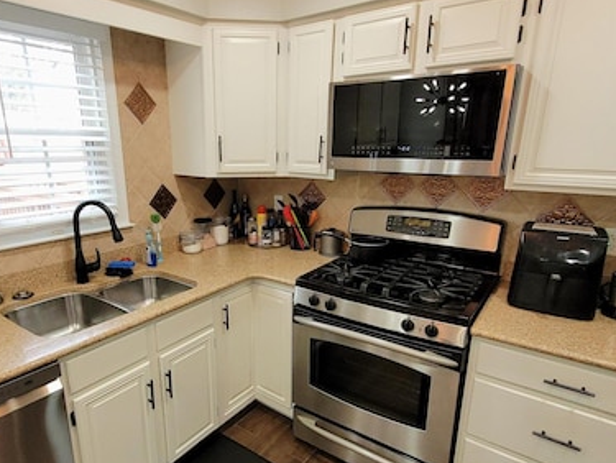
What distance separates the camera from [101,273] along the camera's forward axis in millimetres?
2004

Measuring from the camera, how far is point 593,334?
1.58m

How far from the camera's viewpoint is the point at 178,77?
2300mm

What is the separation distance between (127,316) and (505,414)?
1.52 meters

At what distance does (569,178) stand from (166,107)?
203 cm

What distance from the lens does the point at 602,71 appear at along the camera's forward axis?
5.35ft

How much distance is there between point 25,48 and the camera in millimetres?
1704

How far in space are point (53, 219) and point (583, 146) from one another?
2312 millimetres

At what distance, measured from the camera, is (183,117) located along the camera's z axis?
232 cm

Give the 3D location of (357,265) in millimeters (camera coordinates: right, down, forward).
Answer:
(243, 191, 2189)

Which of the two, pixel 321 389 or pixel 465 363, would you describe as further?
pixel 321 389

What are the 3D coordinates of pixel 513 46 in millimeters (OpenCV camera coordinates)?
(788, -716, 1749)

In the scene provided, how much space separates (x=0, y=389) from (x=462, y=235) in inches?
80.4

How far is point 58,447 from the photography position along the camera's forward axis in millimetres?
1291

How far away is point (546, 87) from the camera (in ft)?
5.64

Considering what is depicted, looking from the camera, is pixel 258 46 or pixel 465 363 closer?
pixel 465 363

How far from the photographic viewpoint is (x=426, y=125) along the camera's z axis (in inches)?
73.6

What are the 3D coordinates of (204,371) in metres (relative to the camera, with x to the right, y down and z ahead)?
(-0.53, 0.71, 1.92)

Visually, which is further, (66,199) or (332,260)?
(332,260)

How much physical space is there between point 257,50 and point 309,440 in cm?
211

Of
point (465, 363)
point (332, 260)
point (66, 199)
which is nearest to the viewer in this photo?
point (465, 363)

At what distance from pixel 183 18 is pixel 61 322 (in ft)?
5.32

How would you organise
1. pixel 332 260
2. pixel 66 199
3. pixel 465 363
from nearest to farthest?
pixel 465 363
pixel 66 199
pixel 332 260
